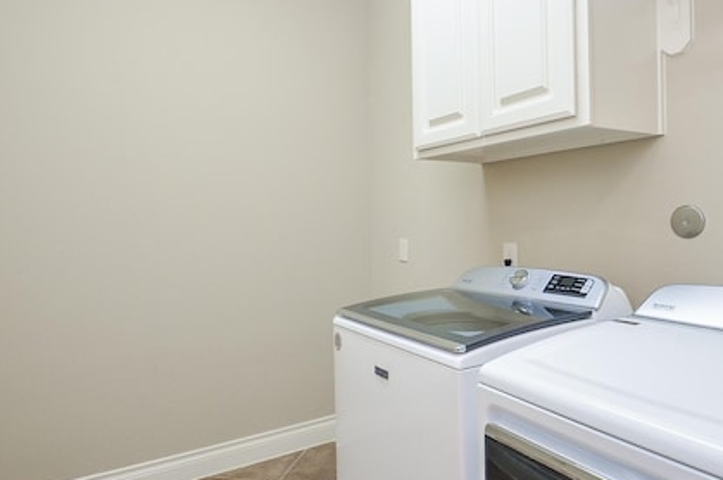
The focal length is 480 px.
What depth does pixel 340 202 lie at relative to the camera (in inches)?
109

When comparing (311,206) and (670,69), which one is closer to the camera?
(670,69)

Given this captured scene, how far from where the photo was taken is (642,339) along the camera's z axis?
0.96 metres

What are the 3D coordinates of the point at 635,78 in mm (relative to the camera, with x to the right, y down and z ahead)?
(748, -439, 1250)

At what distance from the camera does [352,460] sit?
143 centimetres

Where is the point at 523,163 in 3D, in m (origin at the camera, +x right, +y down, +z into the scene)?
(0.62, -0.29, 1.79)

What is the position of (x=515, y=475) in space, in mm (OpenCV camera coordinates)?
(280, 425, 860)

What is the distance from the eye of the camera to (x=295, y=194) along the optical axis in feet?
8.72

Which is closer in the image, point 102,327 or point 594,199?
point 594,199

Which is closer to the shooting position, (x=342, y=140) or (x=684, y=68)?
(x=684, y=68)

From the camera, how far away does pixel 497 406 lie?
889 millimetres

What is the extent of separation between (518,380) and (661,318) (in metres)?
0.52

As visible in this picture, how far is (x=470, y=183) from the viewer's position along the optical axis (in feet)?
6.77

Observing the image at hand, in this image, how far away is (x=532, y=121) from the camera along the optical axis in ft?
4.27

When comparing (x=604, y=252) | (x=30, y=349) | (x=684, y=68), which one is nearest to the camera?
(x=684, y=68)

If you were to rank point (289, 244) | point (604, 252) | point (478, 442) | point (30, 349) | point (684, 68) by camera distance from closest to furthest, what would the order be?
point (478, 442)
point (684, 68)
point (604, 252)
point (30, 349)
point (289, 244)

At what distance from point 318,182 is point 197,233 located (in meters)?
0.69

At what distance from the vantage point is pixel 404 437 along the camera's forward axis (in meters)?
1.19

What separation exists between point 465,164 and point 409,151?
460 millimetres

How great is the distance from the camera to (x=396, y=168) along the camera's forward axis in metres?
2.60

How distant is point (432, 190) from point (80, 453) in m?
1.94

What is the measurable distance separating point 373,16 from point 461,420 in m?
2.42

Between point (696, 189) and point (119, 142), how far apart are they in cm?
225
